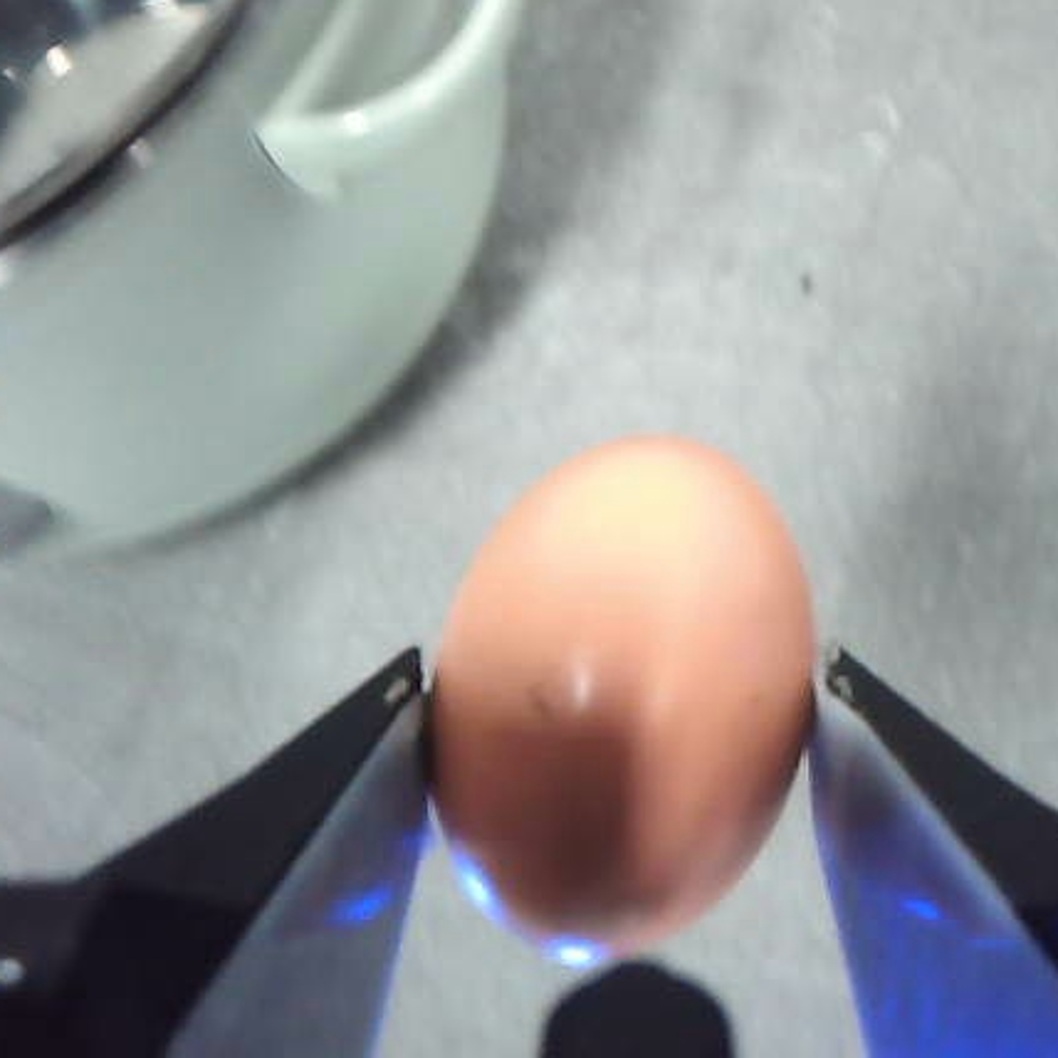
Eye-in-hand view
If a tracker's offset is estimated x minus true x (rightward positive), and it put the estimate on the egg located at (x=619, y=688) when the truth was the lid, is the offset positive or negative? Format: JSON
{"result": "positive"}
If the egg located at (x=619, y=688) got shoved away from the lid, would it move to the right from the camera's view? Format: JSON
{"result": "yes"}
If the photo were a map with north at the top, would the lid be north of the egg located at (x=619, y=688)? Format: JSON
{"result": "yes"}
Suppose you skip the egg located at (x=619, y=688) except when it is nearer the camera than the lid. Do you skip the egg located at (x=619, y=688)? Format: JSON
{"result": "no"}
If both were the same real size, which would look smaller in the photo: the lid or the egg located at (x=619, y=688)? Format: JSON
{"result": "the lid"}
